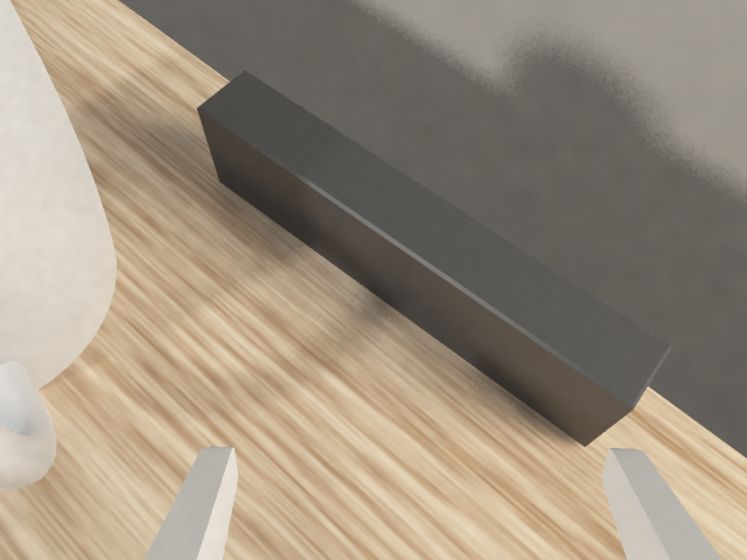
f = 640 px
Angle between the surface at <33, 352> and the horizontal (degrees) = 82
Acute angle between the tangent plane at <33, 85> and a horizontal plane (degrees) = 88
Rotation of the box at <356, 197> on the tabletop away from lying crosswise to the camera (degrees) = 39
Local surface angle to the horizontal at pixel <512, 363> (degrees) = 90
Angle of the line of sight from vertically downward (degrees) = 28
